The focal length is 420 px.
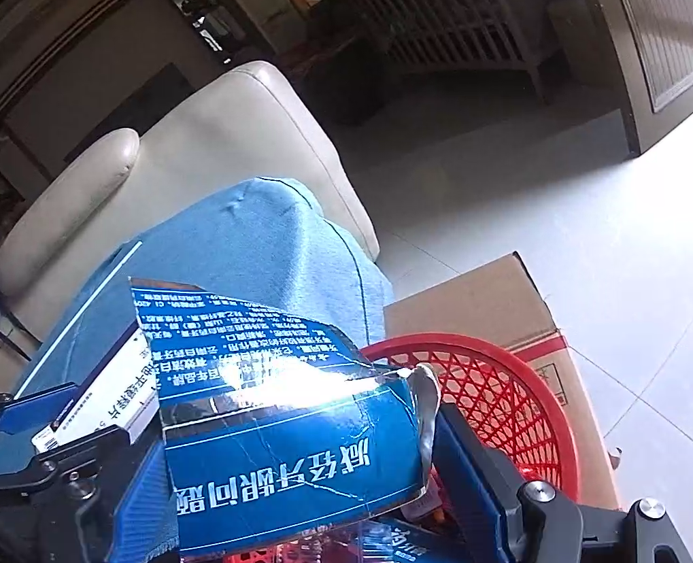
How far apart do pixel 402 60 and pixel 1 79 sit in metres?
4.431

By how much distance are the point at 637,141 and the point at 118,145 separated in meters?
1.471

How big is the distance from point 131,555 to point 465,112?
2.168m

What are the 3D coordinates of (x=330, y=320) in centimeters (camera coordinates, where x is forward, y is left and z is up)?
(37.5, 1.4, -3.5)

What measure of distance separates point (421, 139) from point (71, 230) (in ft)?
5.388

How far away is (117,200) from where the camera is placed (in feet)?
2.830

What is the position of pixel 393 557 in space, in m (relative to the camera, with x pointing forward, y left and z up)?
(0.236, -0.036, -0.184)

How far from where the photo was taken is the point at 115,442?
175 mm

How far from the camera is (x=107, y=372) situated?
202 mm

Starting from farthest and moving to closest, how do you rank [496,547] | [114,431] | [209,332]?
[114,431], [209,332], [496,547]

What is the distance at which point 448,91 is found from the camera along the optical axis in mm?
2249

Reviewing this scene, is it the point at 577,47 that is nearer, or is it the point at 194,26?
the point at 577,47

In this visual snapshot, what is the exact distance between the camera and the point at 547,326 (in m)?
0.402

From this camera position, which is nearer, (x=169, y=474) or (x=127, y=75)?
(x=169, y=474)

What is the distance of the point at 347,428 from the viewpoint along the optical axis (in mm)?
102

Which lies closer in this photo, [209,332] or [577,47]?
[209,332]

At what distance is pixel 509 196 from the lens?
1308 millimetres

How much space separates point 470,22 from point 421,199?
881 millimetres

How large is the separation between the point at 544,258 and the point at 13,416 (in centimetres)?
115.3

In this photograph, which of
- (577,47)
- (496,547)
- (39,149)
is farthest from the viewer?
(39,149)

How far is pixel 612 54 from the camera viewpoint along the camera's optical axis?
0.893 metres

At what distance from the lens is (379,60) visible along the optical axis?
97.43 inches

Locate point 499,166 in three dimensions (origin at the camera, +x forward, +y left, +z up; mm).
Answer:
(1453, -578, 429)
